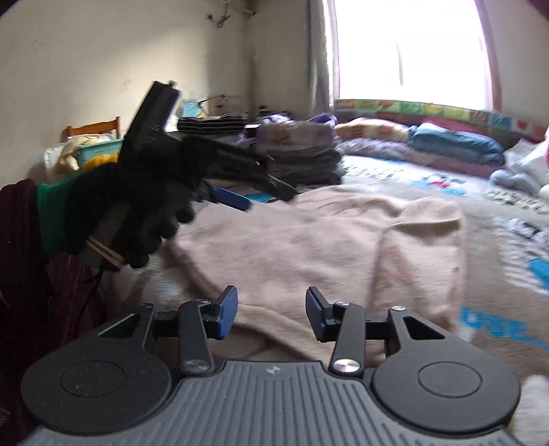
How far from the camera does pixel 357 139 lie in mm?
1426

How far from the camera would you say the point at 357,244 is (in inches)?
12.20

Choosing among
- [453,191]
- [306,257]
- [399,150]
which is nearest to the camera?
[306,257]

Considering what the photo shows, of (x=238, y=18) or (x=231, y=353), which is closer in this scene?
(x=231, y=353)

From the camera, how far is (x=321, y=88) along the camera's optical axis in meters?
1.737

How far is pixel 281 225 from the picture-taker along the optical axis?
39.7 centimetres

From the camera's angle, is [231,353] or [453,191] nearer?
[231,353]

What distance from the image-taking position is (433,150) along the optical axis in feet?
3.596

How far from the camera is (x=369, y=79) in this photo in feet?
5.350

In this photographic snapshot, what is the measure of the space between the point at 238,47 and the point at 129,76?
1163 millimetres

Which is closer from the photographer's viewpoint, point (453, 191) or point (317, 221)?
point (317, 221)

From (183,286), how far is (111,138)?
162.9 cm

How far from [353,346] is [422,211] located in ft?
1.327

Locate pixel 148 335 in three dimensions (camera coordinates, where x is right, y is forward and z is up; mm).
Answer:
(-38, 69, -33)

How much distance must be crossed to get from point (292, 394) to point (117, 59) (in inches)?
83.13

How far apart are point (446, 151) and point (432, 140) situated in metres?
0.096

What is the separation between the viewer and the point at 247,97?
2264 mm

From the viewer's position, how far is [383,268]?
23.8 centimetres

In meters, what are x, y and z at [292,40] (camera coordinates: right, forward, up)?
(0.185, 1.783, 1.672)

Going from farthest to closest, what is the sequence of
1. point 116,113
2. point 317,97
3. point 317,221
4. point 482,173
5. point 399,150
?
point 317,97 → point 116,113 → point 399,150 → point 482,173 → point 317,221

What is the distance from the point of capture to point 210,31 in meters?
1.753

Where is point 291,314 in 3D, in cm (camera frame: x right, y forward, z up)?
(1.7, 20.6, -6.9)

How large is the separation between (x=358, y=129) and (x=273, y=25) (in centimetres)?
146.2
